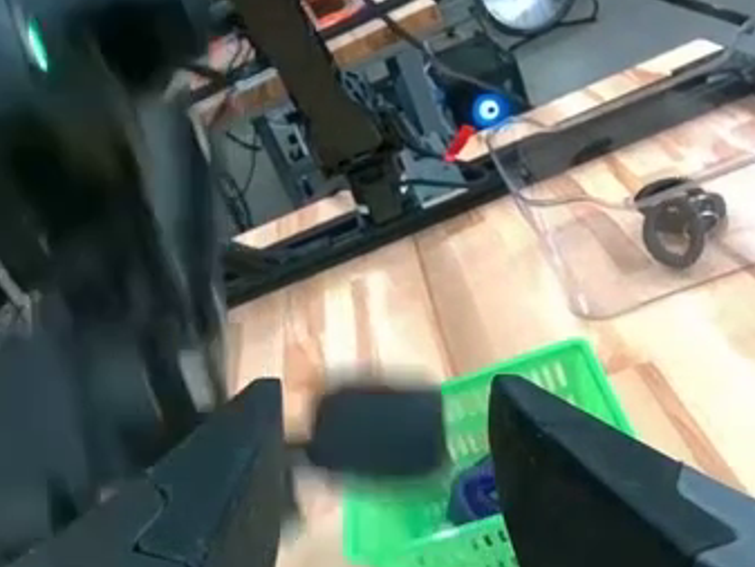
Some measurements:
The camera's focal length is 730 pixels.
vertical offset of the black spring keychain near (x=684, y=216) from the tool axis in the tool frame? Down: 6.3 cm.
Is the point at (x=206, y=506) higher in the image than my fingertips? No.
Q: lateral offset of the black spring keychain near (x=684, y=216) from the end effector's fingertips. Right: 21.6 cm.
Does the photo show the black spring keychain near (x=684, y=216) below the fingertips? No.
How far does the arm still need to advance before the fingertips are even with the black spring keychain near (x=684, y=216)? 35.9 cm.
